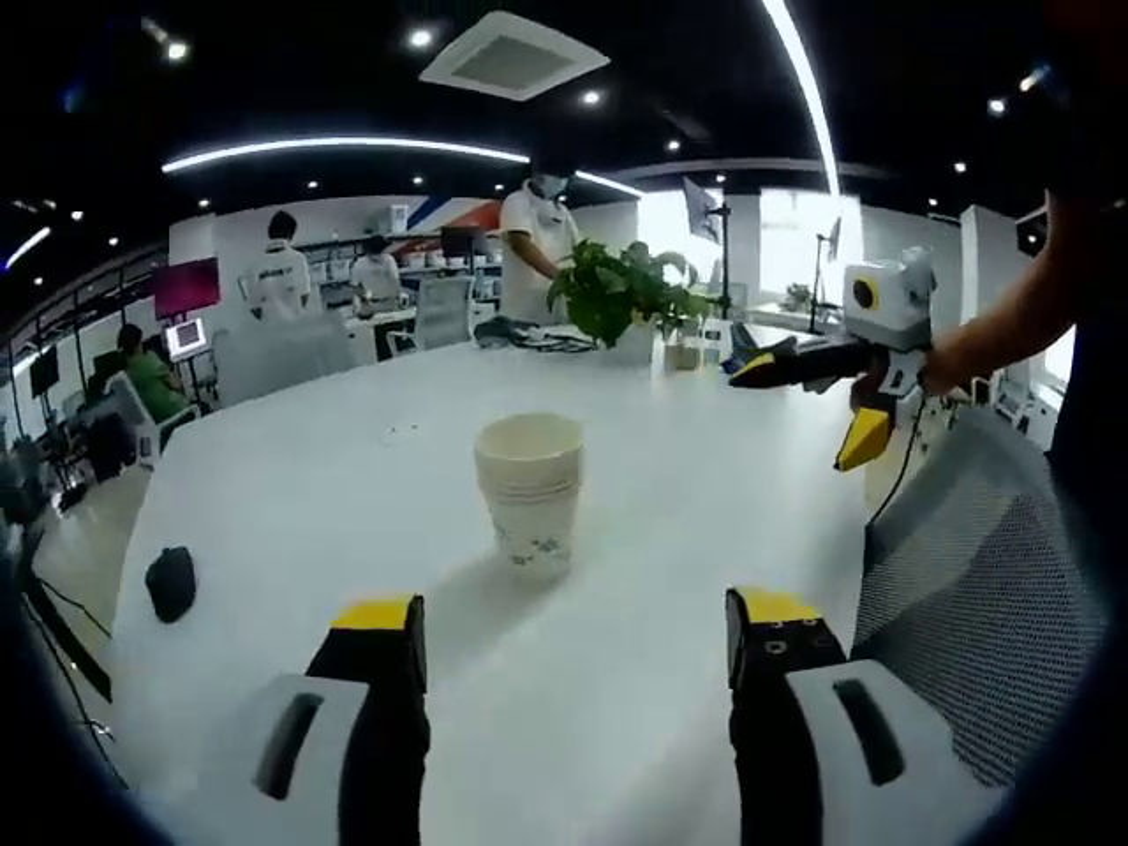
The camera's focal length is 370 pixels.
I need the width of the top cup. -> 2.6 inches
How distant is the potted plant at 621,298 from the top cup at 534,466? -> 26.7 inches
I'm trying to figure out if the top cup or the potted plant at 621,298 is closer to the camera. Which? -> the top cup
